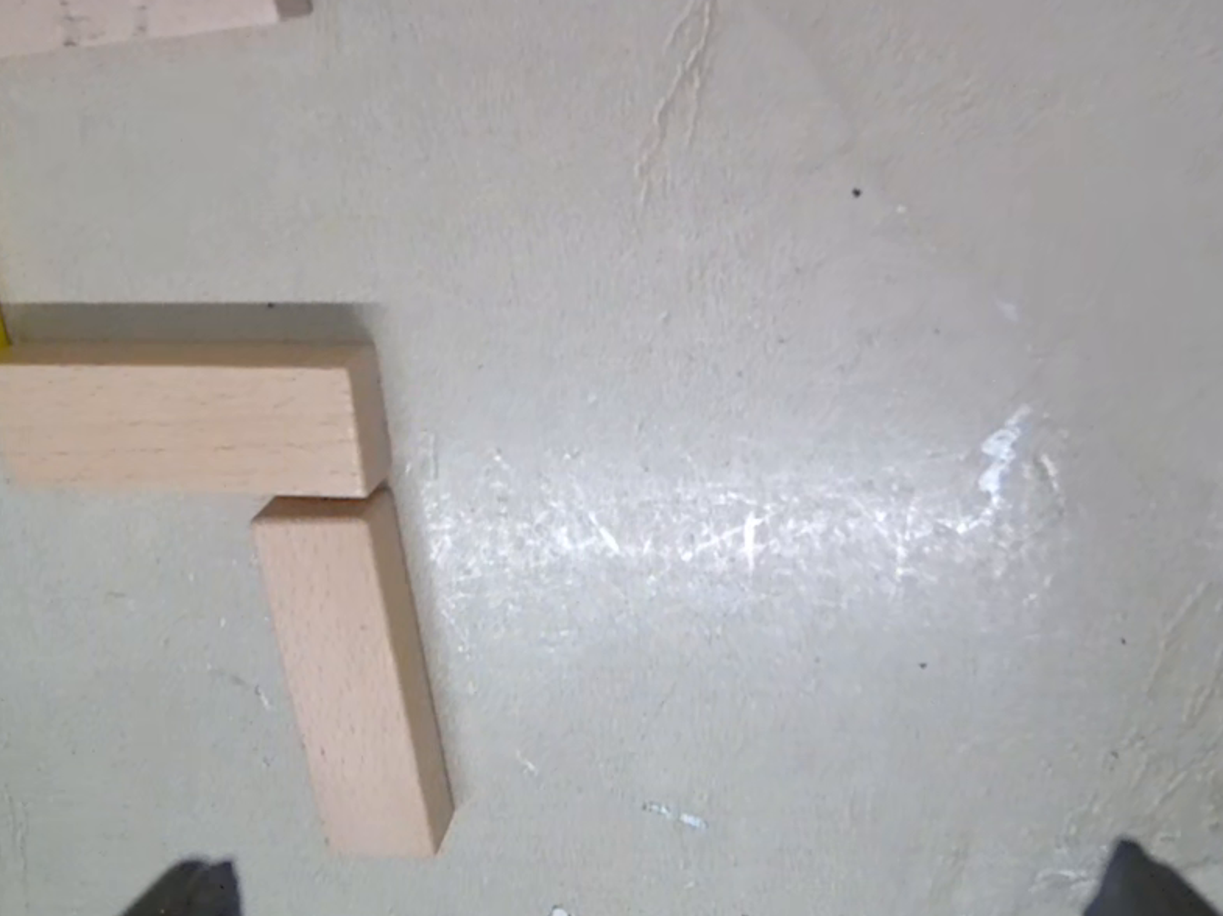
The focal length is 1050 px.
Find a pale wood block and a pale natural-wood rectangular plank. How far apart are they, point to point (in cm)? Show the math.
Pale wood block: pixel (334, 577), depth: about 24.1 cm
Pale natural-wood rectangular plank: pixel (116, 415), depth: about 23.6 cm
Offset across the image: about 5.9 cm
Depth offset = 24.1 - 23.6 = 0.5 cm
Straight-line distance = sqrt(offset across the image^2 + depth offset^2) = sqrt(5.9^2 + 0.5^2) = 5.9 cm
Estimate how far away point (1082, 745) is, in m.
0.24
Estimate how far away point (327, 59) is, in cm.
21.6
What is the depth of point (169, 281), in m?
0.24
